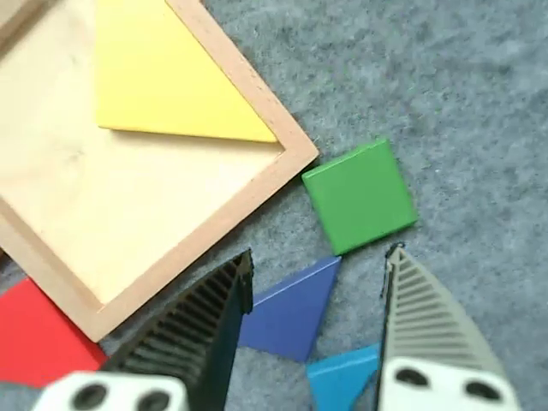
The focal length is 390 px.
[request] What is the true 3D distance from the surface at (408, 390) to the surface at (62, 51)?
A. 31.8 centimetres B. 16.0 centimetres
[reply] B.
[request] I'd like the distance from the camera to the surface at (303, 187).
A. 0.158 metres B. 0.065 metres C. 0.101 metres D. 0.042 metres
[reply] A.
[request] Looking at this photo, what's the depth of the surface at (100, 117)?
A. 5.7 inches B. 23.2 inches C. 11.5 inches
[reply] A.
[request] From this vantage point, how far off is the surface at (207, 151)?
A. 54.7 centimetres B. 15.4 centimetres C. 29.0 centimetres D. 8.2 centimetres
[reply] B.
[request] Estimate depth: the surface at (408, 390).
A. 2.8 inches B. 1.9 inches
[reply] A.
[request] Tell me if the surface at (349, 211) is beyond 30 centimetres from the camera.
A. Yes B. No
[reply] B.
